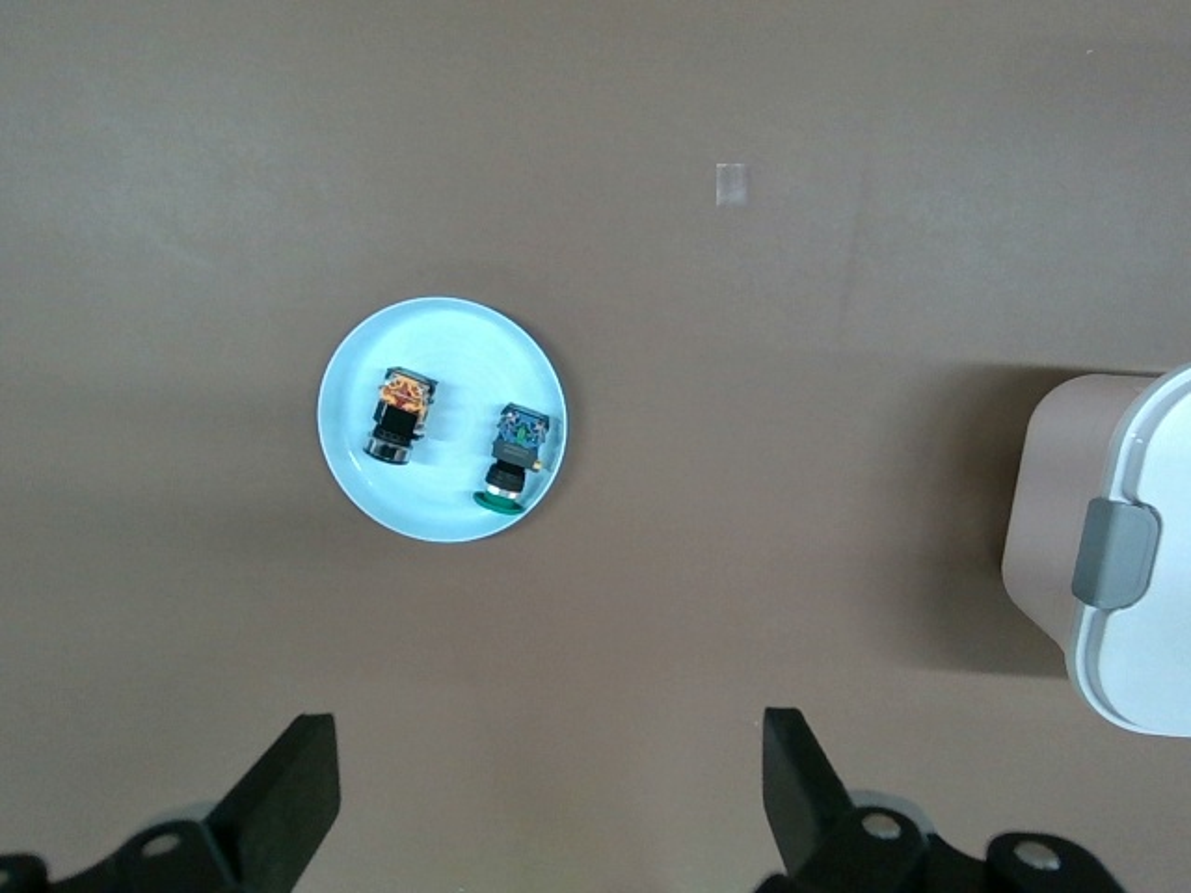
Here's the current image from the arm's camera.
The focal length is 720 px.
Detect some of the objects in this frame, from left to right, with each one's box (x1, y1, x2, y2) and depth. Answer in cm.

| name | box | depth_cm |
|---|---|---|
| light blue plate | [318, 298, 568, 543] | 54.4 |
| small toy car | [365, 367, 437, 465] | 52.4 |
| small toy car | [473, 404, 549, 515] | 52.9 |
| white plastic container | [1003, 367, 1191, 737] | 42.2 |

